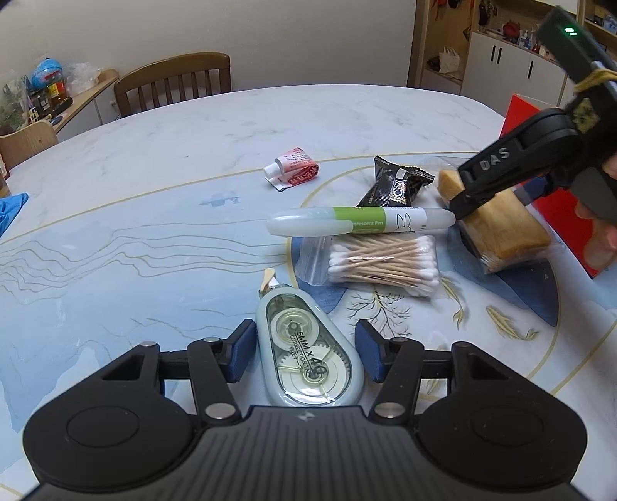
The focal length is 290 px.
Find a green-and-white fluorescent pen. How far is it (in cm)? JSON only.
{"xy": [363, 222], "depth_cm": 18.0}
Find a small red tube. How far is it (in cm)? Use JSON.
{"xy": [293, 174], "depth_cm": 25.6}
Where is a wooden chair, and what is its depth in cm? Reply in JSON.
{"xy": [172, 69], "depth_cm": 80.7}
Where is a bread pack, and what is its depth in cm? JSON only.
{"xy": [505, 227], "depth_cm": 17.7}
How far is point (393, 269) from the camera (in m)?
0.176
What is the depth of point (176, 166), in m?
0.295
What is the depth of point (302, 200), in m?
0.250
